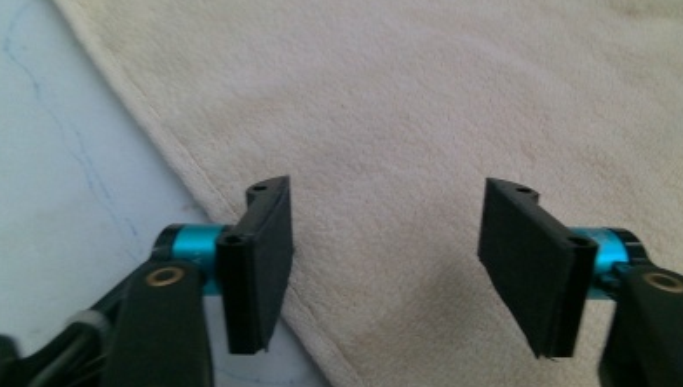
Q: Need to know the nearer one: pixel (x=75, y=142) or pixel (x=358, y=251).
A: pixel (x=358, y=251)
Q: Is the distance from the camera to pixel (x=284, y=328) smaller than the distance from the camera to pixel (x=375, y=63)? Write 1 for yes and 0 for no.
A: 1
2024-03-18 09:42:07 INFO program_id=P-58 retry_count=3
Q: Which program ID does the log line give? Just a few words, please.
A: Program ID P-58
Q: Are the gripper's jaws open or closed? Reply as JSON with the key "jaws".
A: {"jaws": "open"}
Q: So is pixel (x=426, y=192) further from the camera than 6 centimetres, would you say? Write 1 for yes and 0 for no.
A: 1
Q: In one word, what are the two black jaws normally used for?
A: Gripping
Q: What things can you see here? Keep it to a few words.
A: Beige cloth, pale veined surface, black-and-blue gripper jaws
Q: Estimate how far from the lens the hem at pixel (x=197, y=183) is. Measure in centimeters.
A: 11.5
